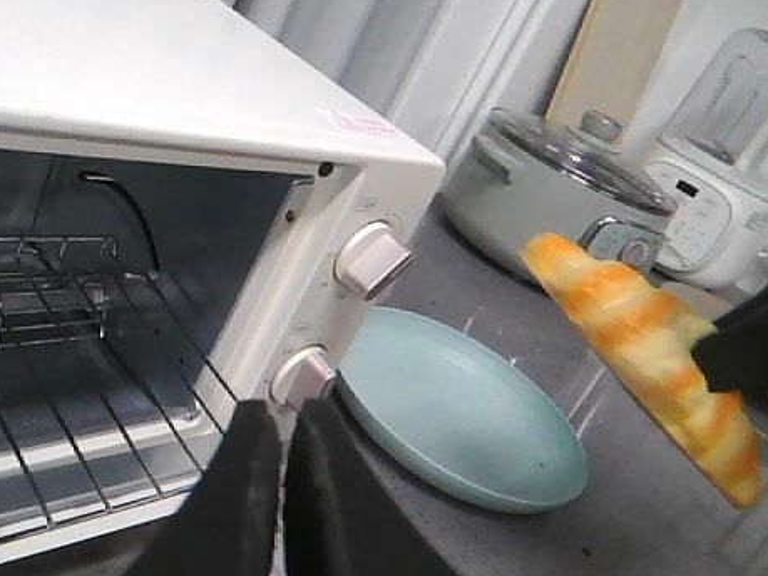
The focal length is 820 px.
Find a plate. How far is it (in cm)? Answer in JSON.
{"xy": [445, 406], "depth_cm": 57.6}
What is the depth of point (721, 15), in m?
1.38
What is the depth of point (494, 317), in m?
0.75
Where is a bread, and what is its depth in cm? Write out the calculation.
Location: (640, 327)
Edges: (626, 384), (703, 320)
Apparent size = sqrt((703 - 626)^2 + (384 - 320)^2) = 100 px
True size ≈ 4.8 cm
Distance = focal length * true size / apparent size = 820 * 4.8 / 100 = 39.4 cm
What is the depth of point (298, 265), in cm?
37.8
